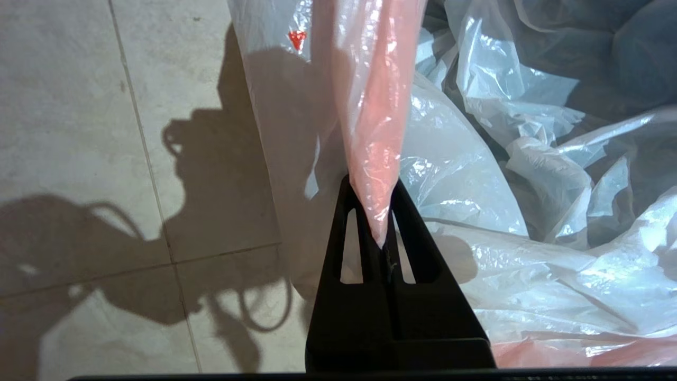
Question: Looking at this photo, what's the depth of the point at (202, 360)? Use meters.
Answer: Its depth is about 0.406 m.

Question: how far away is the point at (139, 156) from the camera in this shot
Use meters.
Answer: The depth is 0.351 m.

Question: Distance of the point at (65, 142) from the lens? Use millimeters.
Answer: 331 mm.

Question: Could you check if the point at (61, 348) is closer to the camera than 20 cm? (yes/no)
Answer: No.

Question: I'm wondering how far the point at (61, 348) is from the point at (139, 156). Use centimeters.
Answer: Roughly 23.0 cm.

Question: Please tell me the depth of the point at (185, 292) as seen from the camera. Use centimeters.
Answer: About 38.7 cm from the camera.

